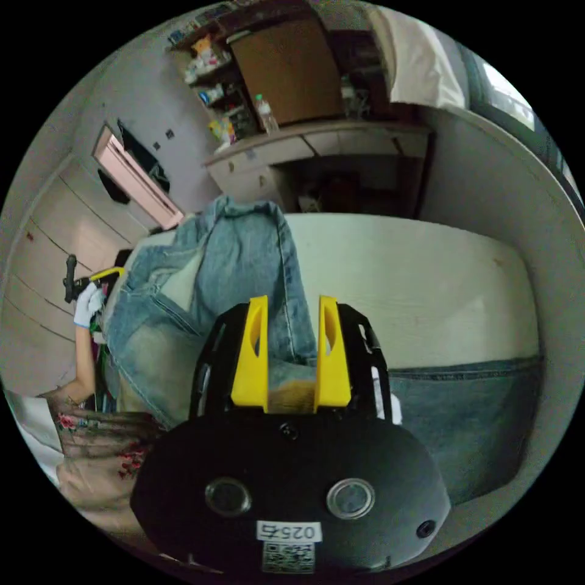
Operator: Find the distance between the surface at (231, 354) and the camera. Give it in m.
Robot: 0.075 m
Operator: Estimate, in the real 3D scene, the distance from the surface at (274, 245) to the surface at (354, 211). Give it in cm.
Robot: 126.4 cm
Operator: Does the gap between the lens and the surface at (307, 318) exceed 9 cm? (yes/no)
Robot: yes
